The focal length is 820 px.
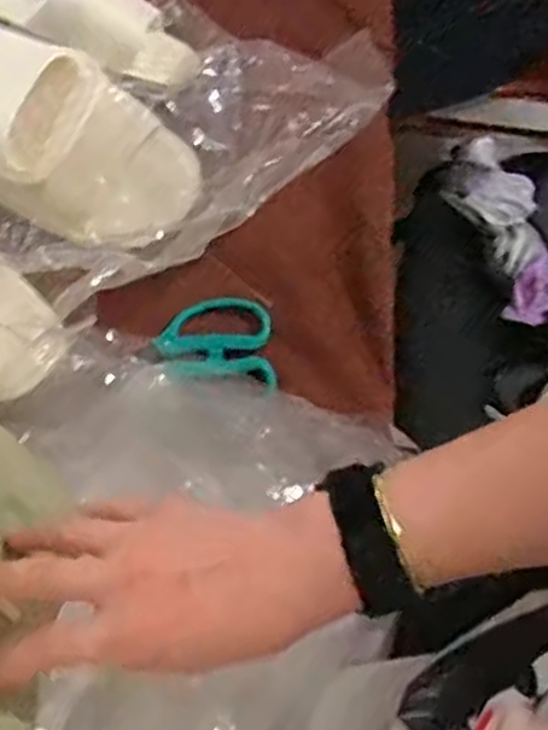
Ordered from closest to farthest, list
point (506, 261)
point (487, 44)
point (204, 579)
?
point (204, 579) < point (506, 261) < point (487, 44)

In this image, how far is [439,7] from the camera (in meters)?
1.104

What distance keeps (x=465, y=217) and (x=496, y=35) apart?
0.305 meters

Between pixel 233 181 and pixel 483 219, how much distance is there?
51.7 centimetres

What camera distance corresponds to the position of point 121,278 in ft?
1.628

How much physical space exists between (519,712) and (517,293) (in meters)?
0.722

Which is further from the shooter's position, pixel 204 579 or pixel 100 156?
pixel 100 156

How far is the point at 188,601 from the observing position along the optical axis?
38.6 cm

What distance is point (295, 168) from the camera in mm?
521

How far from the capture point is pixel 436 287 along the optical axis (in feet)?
3.265

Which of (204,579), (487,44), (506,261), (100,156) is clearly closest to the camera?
(204,579)

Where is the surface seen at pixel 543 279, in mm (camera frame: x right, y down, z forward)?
(299, -100, 967)

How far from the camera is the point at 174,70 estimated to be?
1.995 feet

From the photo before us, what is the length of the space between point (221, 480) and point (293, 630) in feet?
0.496

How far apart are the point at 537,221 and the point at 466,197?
8.3 centimetres

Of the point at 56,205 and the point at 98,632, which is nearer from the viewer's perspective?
the point at 98,632

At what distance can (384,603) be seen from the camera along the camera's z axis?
40.4cm

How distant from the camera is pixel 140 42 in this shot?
0.594 m

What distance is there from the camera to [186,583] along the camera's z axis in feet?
1.265

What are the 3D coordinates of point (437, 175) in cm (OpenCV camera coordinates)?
(19.4, -23.0, 100.0)

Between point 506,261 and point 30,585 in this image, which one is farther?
point 506,261

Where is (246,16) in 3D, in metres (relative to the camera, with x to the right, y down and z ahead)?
(-0.024, -0.321, 0.729)

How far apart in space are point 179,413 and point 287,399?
7.6 cm
